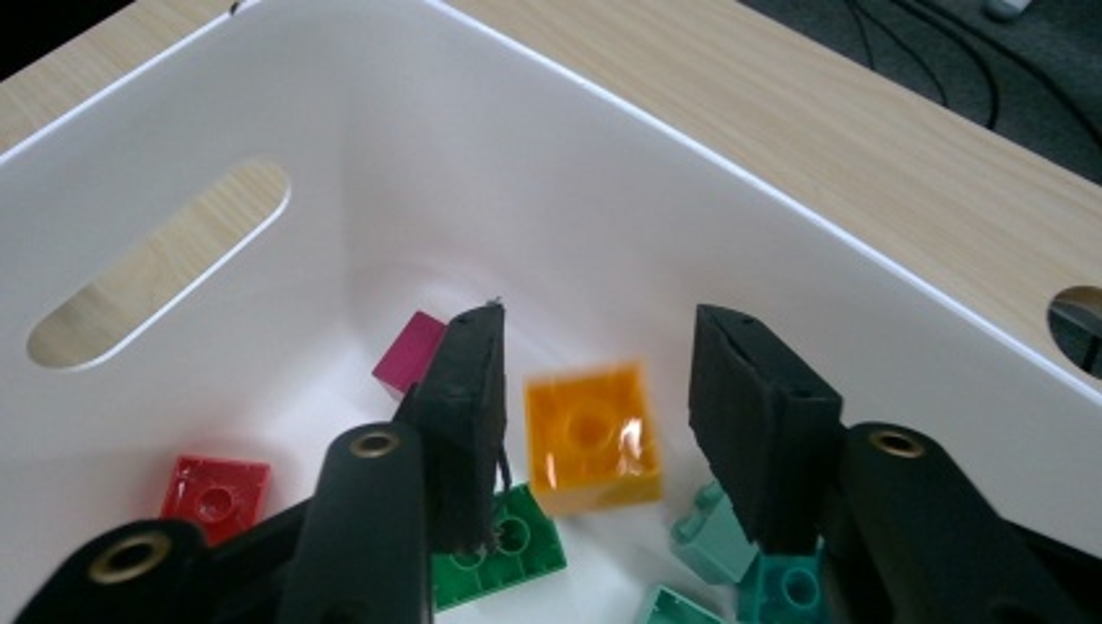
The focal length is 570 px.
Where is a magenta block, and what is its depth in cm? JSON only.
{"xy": [411, 352], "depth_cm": 21.8}
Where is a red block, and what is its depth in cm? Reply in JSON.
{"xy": [214, 495], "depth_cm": 20.7}
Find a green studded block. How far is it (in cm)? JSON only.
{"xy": [513, 547], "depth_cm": 20.0}
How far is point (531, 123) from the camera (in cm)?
15.0
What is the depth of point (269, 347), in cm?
22.1
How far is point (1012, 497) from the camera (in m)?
0.13
